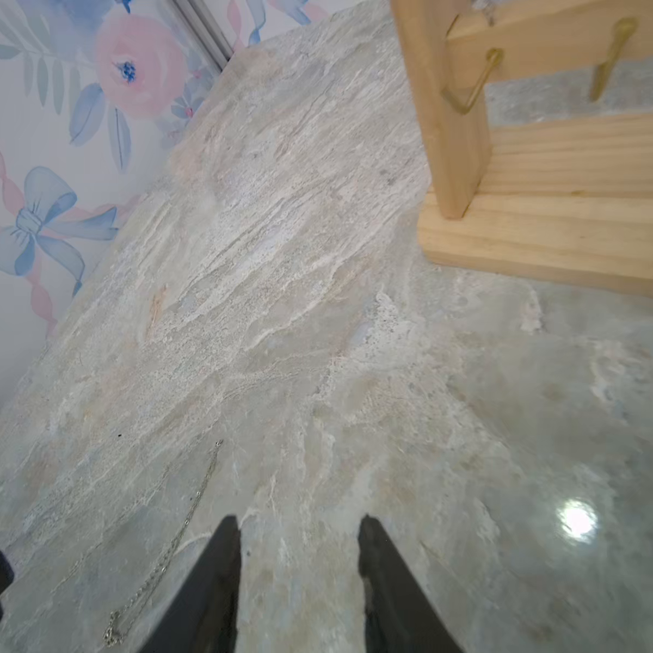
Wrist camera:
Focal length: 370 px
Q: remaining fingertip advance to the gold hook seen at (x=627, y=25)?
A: 8.8 centimetres
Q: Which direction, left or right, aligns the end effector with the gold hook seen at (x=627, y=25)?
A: right
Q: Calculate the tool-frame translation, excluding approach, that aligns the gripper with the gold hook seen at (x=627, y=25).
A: right: 10.6 centimetres and up: 11.7 centimetres
